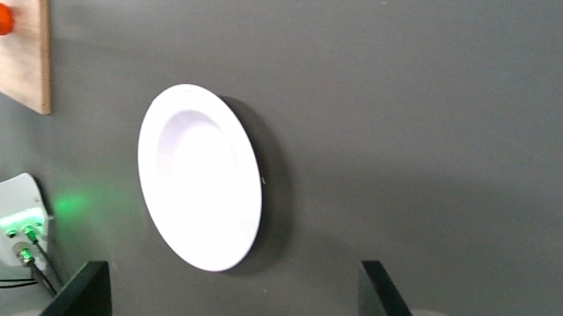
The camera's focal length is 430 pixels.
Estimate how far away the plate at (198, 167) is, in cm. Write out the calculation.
Real size ≈ 21.5 cm
Edges: (176, 85), (222, 269)
Size in pixels = √((222 − 176)² + (269 − 85)²) = 190 px
Depth = focal length × real size / size in pixels = 430 × 21.5 / 190 = 48.7 cm
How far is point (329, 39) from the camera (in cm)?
38.7
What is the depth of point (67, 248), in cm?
85.6
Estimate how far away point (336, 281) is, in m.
0.414
